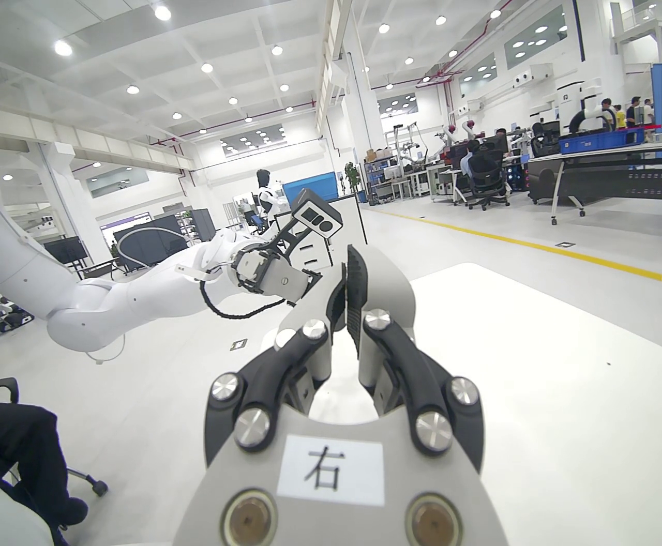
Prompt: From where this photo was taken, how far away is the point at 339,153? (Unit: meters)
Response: about 6.268 m

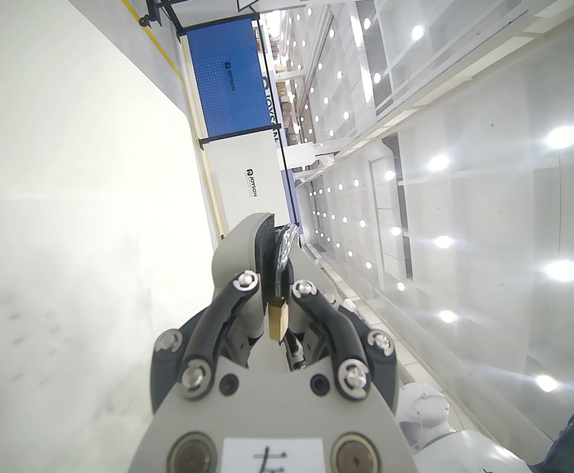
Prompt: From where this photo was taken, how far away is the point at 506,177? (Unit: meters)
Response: about 4.655 m

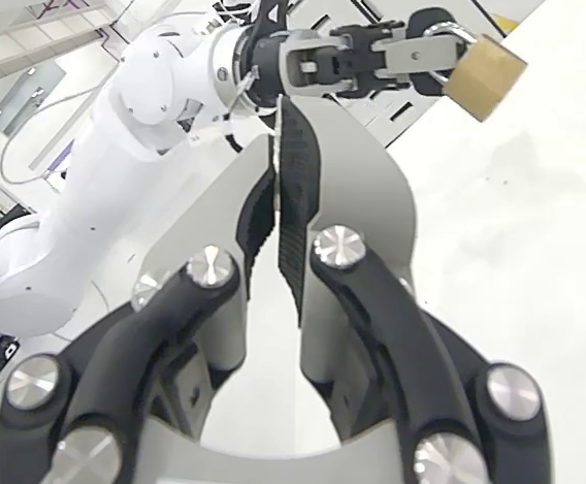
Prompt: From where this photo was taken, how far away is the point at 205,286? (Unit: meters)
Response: about 0.094 m

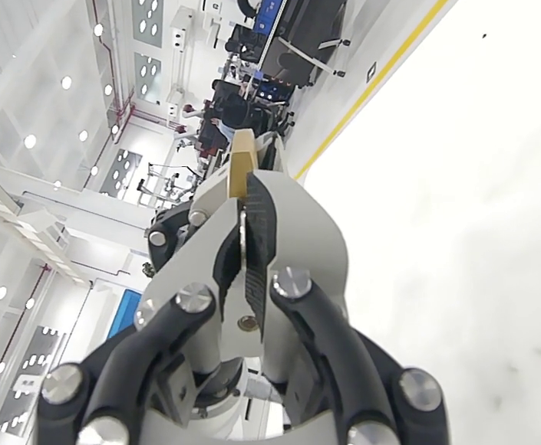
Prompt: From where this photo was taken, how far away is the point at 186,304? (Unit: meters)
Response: about 0.096 m

